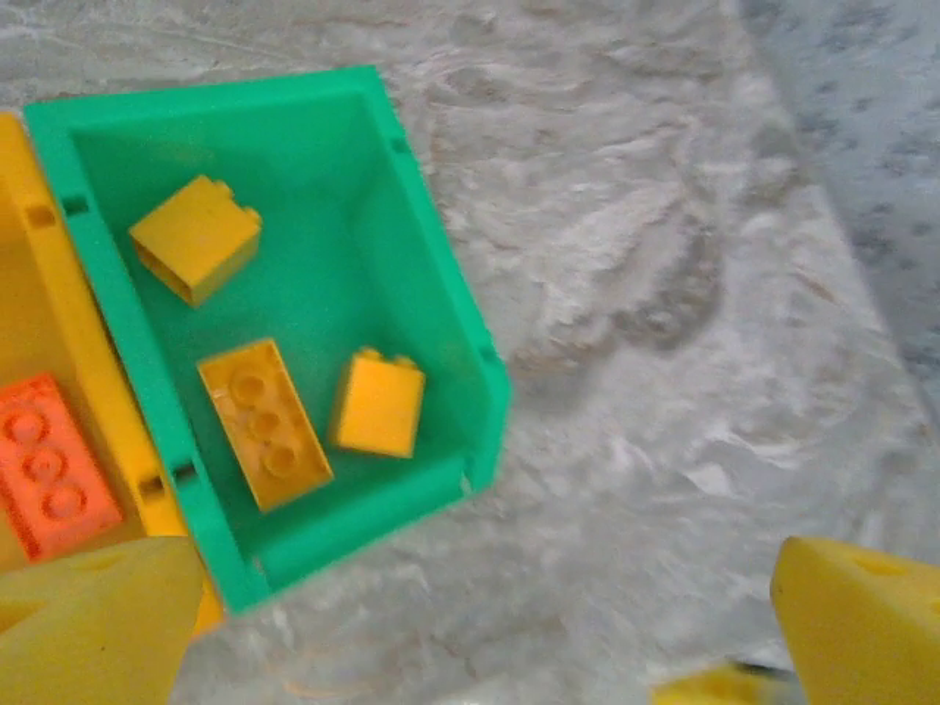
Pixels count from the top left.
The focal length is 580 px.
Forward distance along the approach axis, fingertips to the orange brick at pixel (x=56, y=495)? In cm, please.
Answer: 9.9
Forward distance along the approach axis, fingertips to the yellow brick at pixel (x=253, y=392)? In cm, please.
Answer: 13.8
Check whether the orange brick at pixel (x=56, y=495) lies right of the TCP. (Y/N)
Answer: N
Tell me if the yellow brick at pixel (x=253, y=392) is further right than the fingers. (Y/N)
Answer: N
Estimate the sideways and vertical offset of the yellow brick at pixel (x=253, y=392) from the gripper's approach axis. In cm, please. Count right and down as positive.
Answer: -9.5, 4.6
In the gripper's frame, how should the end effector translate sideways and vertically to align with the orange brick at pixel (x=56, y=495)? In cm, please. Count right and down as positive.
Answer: -16.0, 6.9
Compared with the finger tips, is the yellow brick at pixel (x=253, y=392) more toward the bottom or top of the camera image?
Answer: top
